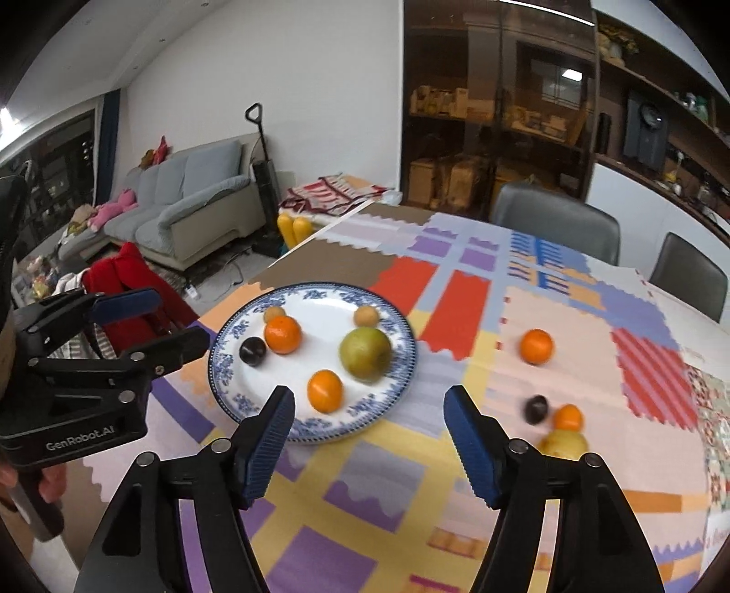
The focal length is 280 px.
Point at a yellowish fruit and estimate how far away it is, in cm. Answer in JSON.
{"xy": [366, 351], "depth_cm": 23.5}
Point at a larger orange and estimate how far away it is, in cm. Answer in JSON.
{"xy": [536, 346], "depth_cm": 25.7}
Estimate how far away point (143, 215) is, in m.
1.918
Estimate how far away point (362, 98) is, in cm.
126.5
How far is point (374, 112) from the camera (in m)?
1.302
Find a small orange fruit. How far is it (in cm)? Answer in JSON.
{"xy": [325, 387], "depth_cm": 22.2}
